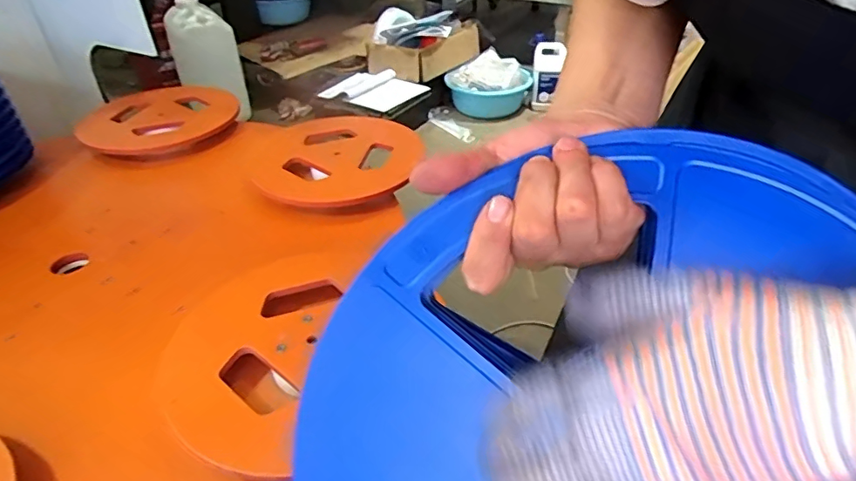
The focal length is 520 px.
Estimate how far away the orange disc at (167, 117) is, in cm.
96.0
